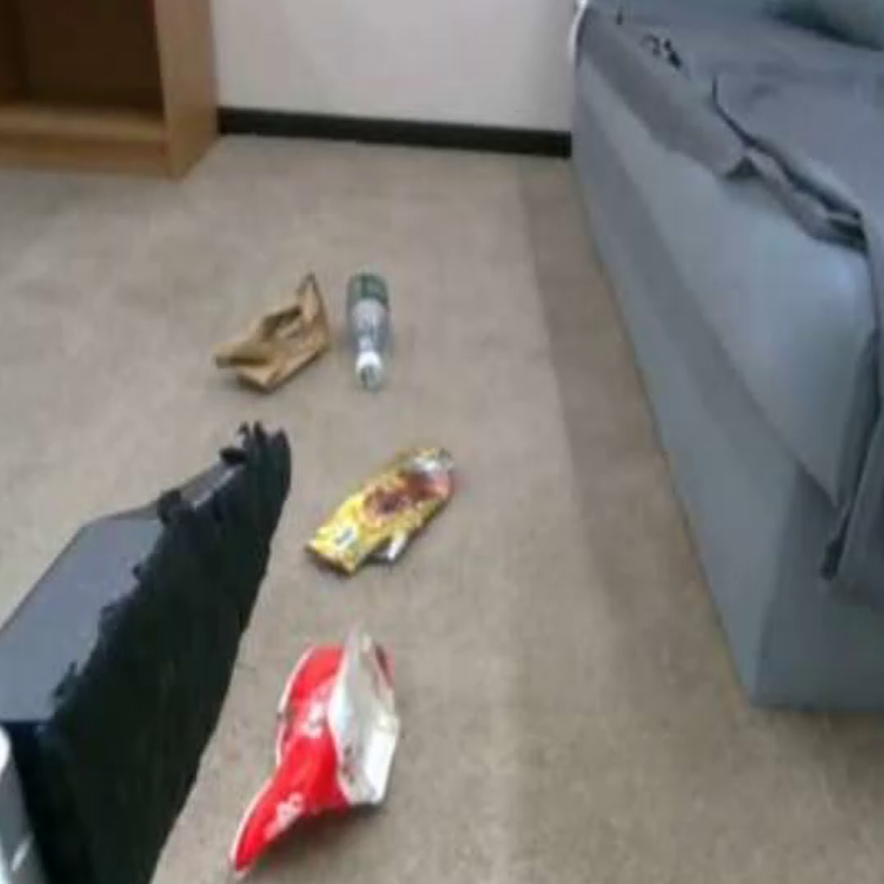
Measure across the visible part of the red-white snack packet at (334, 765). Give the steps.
Physical span ≈ 8.1 cm
Edges: (275, 746), (388, 783)
Span in the image = √((388 - 275)² + (783 - 746)²) = 119 px
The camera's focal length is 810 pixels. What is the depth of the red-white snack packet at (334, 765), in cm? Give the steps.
Depth = focal length · physical span / span in the image = 810 · 8.1 / 119 = 55.1 cm
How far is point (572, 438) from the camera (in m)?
0.967
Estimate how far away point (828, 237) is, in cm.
54.3
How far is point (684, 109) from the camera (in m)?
0.835
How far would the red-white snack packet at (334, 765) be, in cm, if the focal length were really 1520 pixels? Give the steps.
Depth = focal length · physical span / span in the image = 1520 · 8.1 / 119 = 103.5 cm
